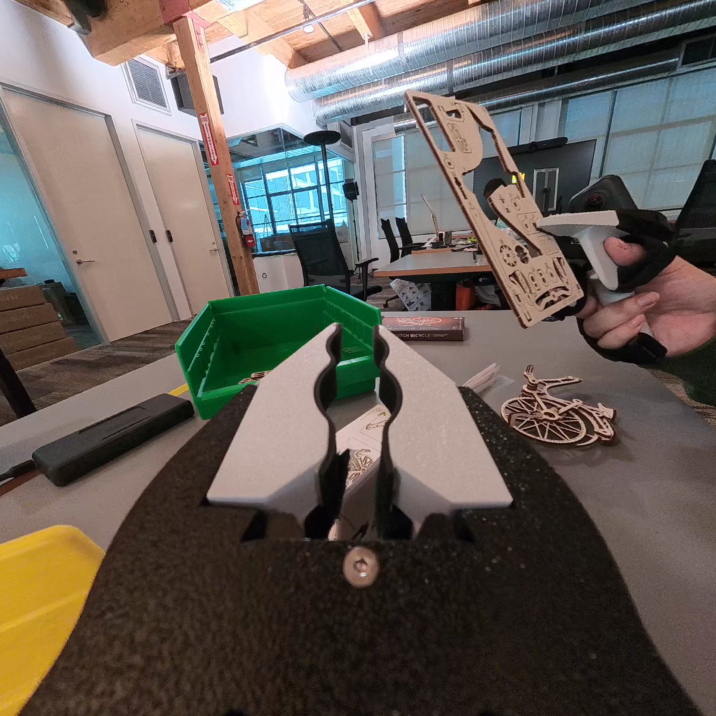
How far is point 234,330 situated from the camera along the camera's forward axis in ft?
1.79

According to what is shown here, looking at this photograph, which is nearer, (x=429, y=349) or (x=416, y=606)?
(x=416, y=606)

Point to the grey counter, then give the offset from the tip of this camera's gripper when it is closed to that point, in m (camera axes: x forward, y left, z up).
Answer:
(630,515), offset (0.039, -0.174, -0.115)

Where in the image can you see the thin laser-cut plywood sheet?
[492, 217]

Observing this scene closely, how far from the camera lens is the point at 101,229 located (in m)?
3.38

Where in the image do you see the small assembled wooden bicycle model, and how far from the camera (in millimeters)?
[558, 414], 269 millimeters

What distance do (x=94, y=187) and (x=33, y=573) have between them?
4670 mm

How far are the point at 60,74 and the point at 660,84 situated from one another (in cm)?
787.0

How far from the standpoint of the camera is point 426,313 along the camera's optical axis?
0.71 meters

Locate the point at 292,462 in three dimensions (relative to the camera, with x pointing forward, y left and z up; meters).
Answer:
(0.071, 0.016, -0.025)

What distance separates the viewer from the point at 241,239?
349.6 centimetres

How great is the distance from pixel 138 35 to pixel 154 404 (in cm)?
455.1

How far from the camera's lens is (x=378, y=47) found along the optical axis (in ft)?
12.16

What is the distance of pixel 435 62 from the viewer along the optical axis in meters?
3.79

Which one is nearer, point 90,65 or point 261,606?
point 261,606

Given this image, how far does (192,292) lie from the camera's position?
176.85 inches

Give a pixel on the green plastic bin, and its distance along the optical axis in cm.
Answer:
[271,341], 57.5 cm

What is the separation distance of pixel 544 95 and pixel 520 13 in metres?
2.20

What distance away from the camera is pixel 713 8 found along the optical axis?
324.3 centimetres

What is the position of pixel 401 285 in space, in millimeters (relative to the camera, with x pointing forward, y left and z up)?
(2942, -429, 710)

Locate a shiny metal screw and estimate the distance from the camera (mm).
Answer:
(361,572), 53 mm

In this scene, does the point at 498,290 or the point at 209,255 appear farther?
the point at 209,255
